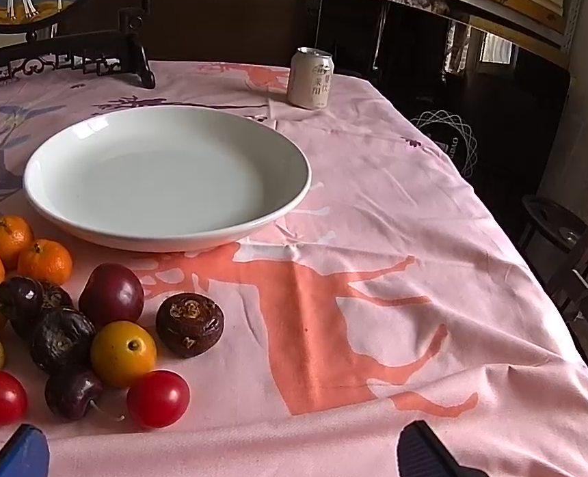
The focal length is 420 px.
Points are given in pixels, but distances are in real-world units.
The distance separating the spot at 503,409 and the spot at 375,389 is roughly 9 centimetres.
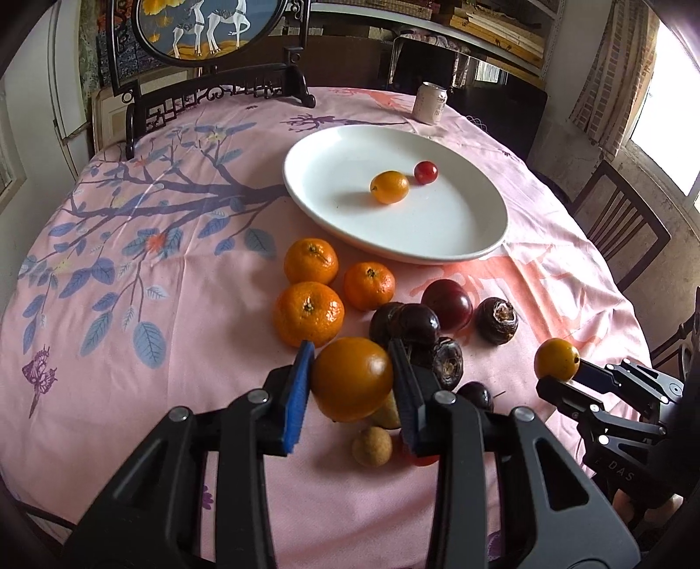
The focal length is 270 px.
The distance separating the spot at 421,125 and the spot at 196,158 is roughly 42 centimetres.
